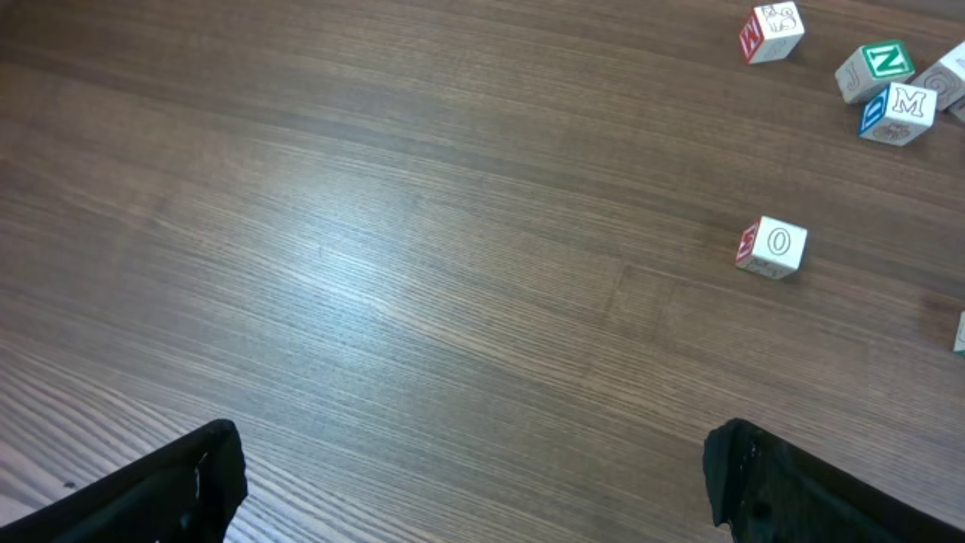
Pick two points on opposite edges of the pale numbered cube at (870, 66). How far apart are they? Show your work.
Real size ~ 3.5 cm
Opposite edges: (860, 47), (882, 88)
Size in the image = sqrt((882 - 860)**2 + (88 - 47)**2) = 47 px
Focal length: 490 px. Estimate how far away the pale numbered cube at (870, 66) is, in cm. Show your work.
Distance = focal length * real size / size in the image = 490 * 3.5 / 47 = 36.5 cm
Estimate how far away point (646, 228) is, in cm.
37.2
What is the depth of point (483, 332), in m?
0.36
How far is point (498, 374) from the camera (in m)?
0.35
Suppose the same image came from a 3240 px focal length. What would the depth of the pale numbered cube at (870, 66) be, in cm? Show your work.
Distance = focal length * real size / size in the image = 3240 * 3.5 / 47 = 241.3 cm
